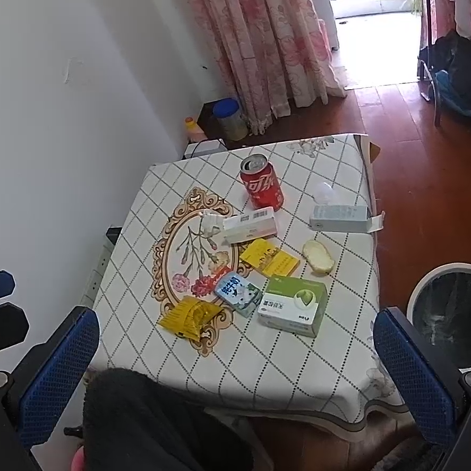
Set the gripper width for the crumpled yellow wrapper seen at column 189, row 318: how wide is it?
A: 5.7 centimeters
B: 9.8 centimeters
A
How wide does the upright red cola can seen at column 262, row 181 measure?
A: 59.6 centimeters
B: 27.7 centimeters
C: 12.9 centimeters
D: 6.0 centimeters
D
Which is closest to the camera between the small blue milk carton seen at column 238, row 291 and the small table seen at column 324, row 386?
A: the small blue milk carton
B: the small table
B
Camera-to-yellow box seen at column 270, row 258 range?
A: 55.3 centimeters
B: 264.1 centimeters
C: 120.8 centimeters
A
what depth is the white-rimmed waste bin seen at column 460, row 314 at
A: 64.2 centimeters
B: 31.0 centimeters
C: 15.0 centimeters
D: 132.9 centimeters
A
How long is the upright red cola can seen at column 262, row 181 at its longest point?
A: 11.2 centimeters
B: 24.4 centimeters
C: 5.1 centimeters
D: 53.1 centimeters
A
